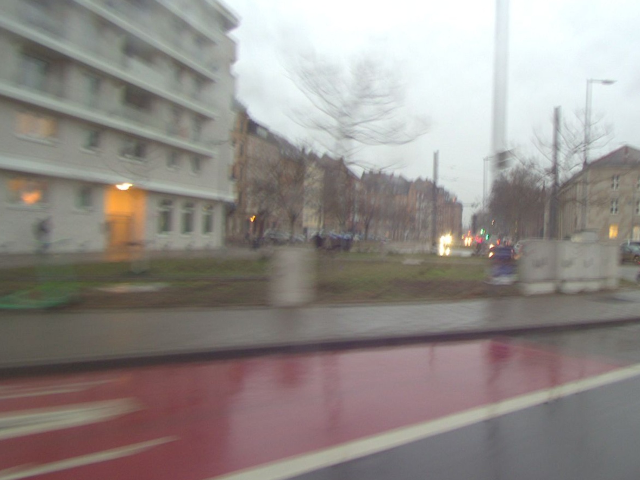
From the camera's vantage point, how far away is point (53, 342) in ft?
24.8

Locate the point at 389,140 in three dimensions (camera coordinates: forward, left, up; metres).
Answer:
(12.72, -1.67, 2.27)

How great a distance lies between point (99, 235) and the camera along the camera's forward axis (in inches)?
1275

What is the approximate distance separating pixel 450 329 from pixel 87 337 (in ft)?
17.4

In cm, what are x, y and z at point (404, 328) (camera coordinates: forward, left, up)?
(869, -140, -140)

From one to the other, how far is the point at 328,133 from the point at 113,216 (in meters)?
26.6

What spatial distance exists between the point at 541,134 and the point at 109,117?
2340 centimetres

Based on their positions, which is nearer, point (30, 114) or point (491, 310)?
point (491, 310)

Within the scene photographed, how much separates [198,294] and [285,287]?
2396 millimetres

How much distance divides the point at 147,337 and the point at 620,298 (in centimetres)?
1124

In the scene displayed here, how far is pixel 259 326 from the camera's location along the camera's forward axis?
8618 mm

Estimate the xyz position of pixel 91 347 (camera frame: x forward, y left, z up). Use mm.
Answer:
(7281, 2846, -1308)

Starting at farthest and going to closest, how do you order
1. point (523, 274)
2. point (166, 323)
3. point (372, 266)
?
point (372, 266)
point (523, 274)
point (166, 323)

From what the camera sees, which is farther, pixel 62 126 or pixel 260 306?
pixel 62 126

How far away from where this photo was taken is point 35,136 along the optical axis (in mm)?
27894

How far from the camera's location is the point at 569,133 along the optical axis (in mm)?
17636

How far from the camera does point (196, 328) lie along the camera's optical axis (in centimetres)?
843

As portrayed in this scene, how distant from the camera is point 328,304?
10849mm

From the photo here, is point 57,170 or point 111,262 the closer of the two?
point 111,262

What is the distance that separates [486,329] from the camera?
28.9ft

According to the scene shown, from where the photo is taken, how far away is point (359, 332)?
829cm

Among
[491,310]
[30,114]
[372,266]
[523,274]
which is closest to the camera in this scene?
[491,310]

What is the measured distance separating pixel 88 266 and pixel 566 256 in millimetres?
17240
